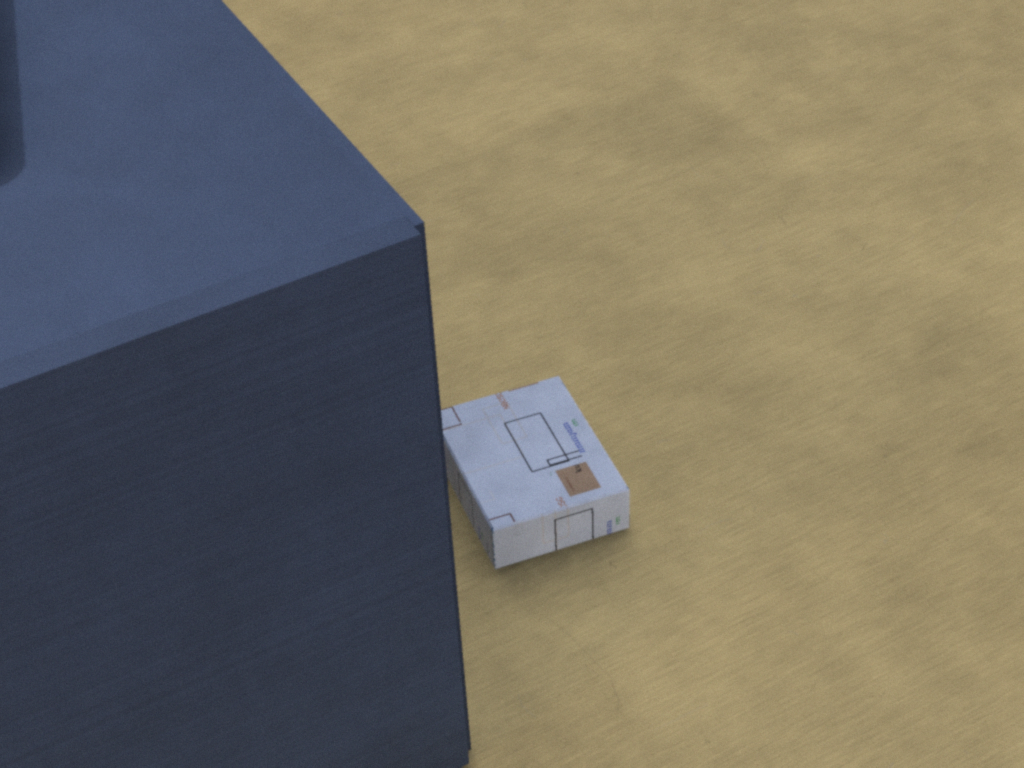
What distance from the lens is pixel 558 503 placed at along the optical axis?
725 mm

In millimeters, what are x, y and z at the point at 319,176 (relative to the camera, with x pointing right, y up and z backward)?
(-54, 58, -536)

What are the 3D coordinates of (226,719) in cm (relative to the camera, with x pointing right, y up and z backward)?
(-8.7, -10.2, -58.6)

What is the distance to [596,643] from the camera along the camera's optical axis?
70.1 centimetres

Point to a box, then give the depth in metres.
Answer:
(531, 472), 0.738 metres

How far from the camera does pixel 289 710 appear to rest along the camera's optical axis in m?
0.598

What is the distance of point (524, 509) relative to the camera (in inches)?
28.47

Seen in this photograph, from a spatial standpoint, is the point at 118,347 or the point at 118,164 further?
the point at 118,164

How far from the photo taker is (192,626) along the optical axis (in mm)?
555

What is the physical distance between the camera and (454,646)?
2.039ft

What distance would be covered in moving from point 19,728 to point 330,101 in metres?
0.500

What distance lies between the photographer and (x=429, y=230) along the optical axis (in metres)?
0.893

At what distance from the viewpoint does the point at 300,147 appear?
0.547 m

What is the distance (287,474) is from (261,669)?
7.5 centimetres

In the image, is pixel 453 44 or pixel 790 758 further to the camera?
pixel 453 44

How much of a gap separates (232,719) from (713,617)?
0.658 feet

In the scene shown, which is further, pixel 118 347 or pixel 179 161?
pixel 179 161

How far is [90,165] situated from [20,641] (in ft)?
0.440
